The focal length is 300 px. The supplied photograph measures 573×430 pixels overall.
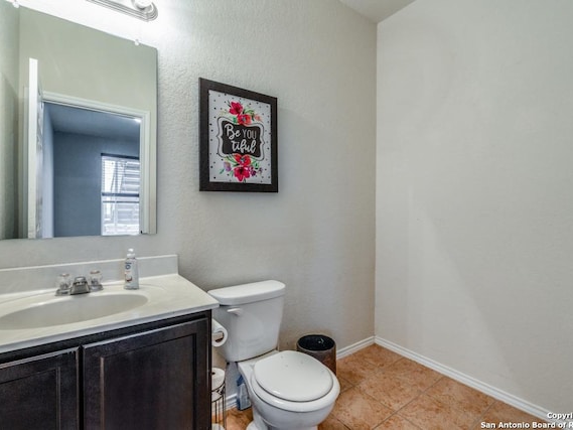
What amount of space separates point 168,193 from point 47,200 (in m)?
0.49

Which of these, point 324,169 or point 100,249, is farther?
point 324,169

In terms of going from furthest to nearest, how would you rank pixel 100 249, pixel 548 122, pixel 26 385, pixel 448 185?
pixel 448 185
pixel 548 122
pixel 100 249
pixel 26 385

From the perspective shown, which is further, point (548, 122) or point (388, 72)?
point (388, 72)

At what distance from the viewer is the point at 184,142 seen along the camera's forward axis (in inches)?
62.5

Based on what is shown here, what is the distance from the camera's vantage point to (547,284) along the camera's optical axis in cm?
166

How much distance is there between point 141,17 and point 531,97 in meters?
2.13

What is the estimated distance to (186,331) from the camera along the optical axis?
1074 mm

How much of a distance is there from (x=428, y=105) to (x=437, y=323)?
1.60 m

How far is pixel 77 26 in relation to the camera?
1.31 meters

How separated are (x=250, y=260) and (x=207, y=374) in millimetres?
786

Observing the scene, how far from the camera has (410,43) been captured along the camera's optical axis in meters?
2.27

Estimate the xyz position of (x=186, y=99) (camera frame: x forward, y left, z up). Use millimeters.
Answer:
(1587, 534, 620)

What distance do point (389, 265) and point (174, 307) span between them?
1.87m

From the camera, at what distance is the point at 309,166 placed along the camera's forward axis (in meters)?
2.11

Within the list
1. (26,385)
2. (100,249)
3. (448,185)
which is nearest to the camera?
(26,385)

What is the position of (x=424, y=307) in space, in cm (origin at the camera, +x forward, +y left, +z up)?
(223, -104, -70)

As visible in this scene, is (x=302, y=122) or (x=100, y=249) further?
(x=302, y=122)

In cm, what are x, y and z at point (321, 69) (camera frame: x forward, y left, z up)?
(215, -26, 105)

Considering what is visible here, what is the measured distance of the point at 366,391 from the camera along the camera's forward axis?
75.6 inches

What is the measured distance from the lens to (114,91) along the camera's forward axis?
140cm

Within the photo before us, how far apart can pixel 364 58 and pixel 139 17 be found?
171 cm

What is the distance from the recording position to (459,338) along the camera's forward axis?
2029mm
